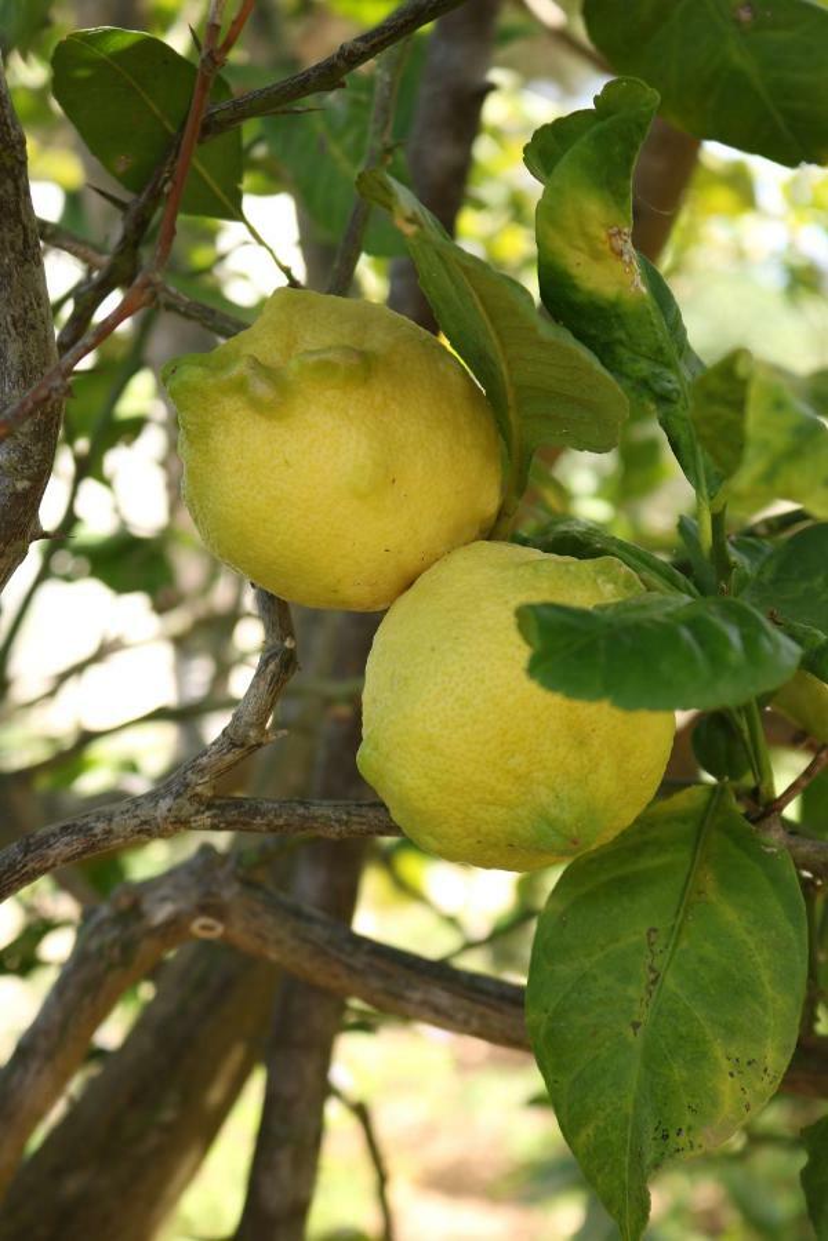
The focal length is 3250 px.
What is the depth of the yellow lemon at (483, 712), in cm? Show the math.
Endpoints: (516, 545), (516, 873)
Physical size ~ 6.8 cm
Size in the image = 873 - 545 = 328 px
Depth = focal length * physical size / size in the image = 3250 * 6.8 / 328 = 67.4 cm
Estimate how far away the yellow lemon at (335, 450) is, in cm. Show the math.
Endpoints: (180, 454), (502, 454)
Physical size ~ 6.8 cm
Size in the image = 502 - 180 = 322 px
Depth = focal length * physical size / size in the image = 3250 * 6.8 / 322 = 68.6 cm
